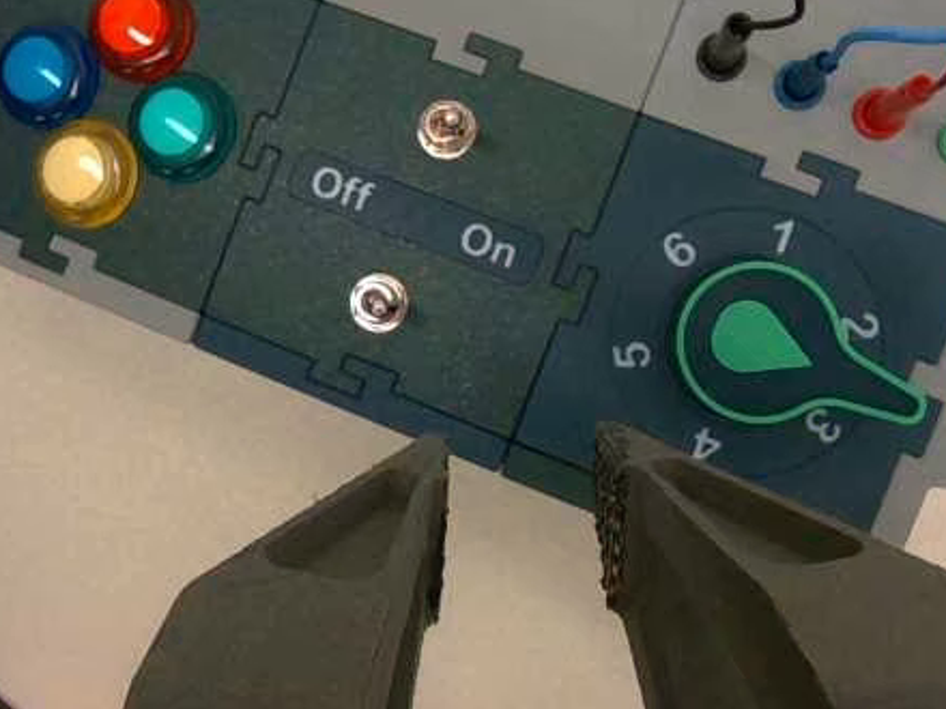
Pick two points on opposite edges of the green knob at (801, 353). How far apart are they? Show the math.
True size ≈ 3.9 cm
Endpoints: (801, 273), (801, 415)
Size in the image = 415 - 273 = 142 px
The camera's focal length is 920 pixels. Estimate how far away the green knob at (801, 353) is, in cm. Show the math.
Distance = focal length * true size / size in the image = 920 * 3.9 / 142 = 25.3 cm
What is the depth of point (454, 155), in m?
0.27
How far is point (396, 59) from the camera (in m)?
0.27
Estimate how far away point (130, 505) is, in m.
0.34
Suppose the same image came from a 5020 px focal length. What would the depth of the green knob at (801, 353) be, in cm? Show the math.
Distance = focal length * true size / size in the image = 5020 * 3.9 / 142 = 137.9 cm
